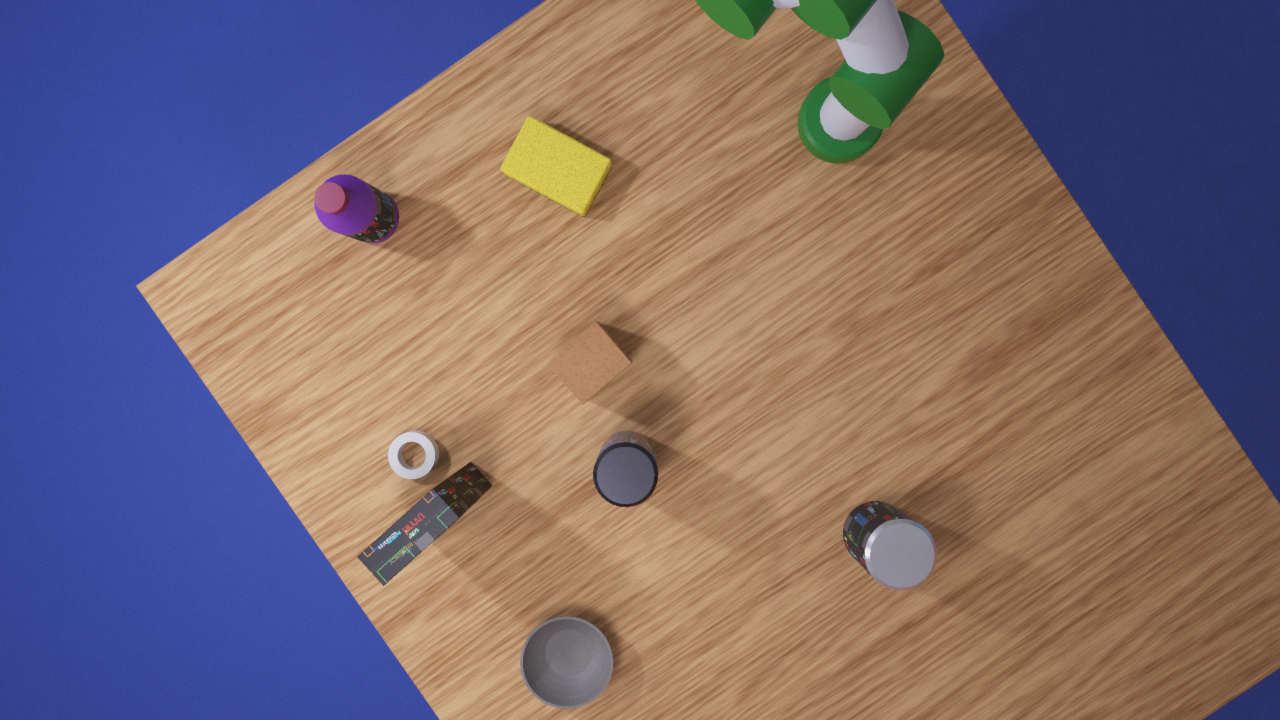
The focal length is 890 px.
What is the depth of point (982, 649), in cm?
102.2
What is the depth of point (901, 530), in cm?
90.8
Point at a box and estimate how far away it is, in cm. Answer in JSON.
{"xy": [589, 362], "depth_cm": 94.1}
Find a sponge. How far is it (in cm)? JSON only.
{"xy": [556, 166], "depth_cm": 97.6}
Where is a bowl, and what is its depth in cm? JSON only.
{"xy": [566, 662], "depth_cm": 101.9}
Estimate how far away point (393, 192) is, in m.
1.011
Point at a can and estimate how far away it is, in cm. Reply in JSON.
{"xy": [626, 469], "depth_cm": 89.5}
